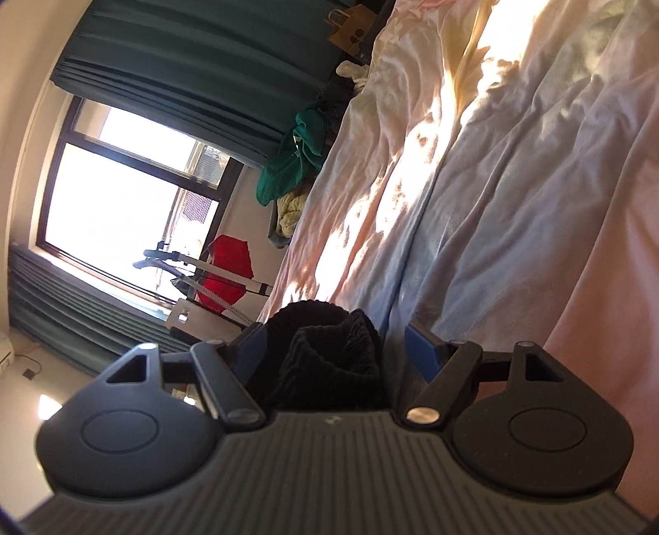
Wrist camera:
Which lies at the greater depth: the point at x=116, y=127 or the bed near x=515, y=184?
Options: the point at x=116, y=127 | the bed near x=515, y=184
the point at x=116, y=127
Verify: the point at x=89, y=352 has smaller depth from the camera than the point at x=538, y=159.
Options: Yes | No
No
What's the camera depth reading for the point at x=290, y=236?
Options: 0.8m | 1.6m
1.6m
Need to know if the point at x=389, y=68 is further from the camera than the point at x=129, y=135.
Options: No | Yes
No
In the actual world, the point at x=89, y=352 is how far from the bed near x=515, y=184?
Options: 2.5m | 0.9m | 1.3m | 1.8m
2.5m
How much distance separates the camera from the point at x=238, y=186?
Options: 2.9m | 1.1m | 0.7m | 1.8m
1.8m
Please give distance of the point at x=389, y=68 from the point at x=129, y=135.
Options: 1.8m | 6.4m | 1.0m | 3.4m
1.8m
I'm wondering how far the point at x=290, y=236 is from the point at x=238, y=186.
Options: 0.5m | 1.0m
0.5m
